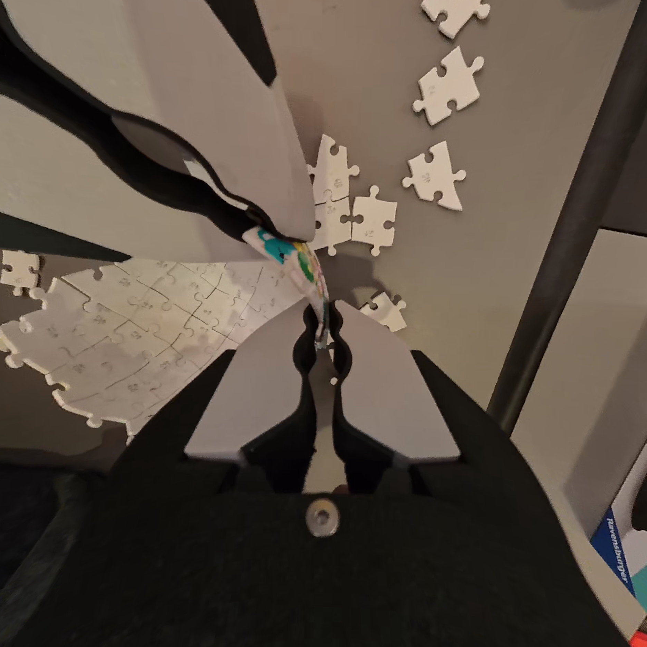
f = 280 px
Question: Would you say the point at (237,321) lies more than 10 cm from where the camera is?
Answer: yes

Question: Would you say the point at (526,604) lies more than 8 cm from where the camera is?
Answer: no

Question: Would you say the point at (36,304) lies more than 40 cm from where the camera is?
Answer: no

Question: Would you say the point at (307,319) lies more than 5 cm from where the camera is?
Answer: yes

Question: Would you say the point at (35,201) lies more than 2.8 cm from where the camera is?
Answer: yes

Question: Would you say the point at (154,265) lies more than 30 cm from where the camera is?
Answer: no

